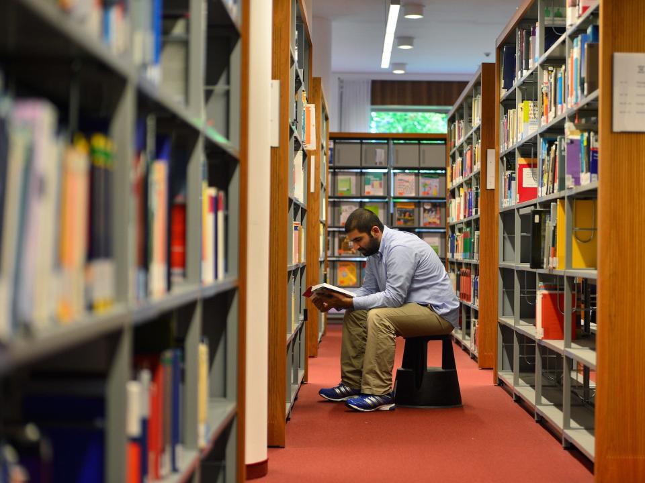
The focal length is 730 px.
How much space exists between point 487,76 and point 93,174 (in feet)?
17.7

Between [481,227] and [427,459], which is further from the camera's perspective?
[481,227]

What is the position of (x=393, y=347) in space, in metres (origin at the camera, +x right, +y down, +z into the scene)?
(0.42, 0.63, 4.33)

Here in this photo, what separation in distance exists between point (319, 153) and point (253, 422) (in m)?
3.99

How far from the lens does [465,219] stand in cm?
738

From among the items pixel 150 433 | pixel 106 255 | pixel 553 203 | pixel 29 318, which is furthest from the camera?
pixel 553 203

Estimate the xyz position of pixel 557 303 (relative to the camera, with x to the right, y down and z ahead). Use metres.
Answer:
(1.30, 0.34, 4.07)

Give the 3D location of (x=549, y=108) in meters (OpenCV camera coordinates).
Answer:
(1.25, -0.73, 4.04)

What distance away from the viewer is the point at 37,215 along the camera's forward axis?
0.90 m

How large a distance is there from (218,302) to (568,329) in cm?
196

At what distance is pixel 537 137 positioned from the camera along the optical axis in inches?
169

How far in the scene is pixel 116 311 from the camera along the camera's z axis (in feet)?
3.65

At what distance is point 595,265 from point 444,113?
9.64m

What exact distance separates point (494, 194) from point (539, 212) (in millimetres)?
1434

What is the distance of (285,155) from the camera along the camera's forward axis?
11.6ft

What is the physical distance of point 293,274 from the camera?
4.52m

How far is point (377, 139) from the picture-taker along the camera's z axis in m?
9.84

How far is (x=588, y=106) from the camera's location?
11.3ft

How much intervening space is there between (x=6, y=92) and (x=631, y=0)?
104 inches

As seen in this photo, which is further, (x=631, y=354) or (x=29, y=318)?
(x=631, y=354)

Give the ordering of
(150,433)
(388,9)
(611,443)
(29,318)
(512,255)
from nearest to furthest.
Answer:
(29,318)
(150,433)
(611,443)
(512,255)
(388,9)

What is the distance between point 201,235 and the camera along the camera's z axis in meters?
1.77

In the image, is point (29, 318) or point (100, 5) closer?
point (29, 318)
